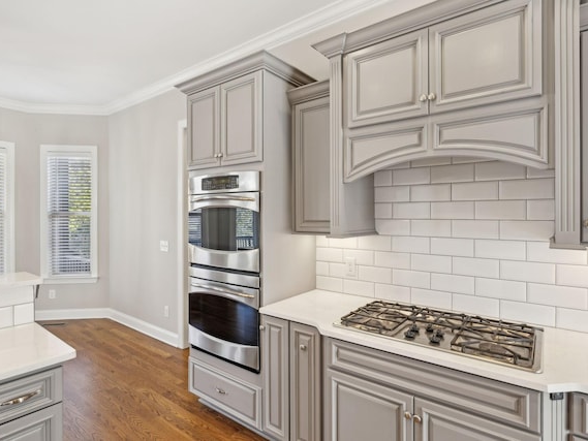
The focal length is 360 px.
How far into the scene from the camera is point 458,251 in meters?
2.05

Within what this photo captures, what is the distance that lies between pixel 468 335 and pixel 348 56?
1603 millimetres

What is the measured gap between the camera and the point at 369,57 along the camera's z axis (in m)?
1.94

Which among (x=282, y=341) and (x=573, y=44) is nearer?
(x=573, y=44)

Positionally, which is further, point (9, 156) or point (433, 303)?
point (9, 156)

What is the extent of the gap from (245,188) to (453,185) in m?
1.27

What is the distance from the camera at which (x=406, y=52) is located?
5.91ft

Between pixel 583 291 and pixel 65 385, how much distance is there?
150 inches

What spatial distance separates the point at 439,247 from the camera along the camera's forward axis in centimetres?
212

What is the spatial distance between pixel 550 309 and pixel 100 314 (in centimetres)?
514

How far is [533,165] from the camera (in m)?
1.48

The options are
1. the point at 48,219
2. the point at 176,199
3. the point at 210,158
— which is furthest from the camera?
the point at 48,219

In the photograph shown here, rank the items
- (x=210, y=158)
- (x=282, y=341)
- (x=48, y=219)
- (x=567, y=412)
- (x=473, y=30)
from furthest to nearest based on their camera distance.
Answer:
(x=48, y=219) → (x=210, y=158) → (x=282, y=341) → (x=473, y=30) → (x=567, y=412)

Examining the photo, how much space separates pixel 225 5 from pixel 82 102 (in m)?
3.25

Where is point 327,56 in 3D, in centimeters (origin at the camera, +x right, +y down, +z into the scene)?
(20, -97, 210)

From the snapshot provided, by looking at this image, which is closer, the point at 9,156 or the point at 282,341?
the point at 282,341

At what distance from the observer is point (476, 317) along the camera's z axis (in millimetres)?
1911

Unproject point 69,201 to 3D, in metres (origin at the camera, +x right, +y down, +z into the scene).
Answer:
(-2.99, -0.25, 4.91)

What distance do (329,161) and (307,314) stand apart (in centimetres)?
94

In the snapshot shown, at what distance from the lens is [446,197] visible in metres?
2.08

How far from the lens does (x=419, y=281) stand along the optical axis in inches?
86.7

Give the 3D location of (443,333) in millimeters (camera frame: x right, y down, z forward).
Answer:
(727, 546, 1708)

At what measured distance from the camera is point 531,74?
4.76 feet
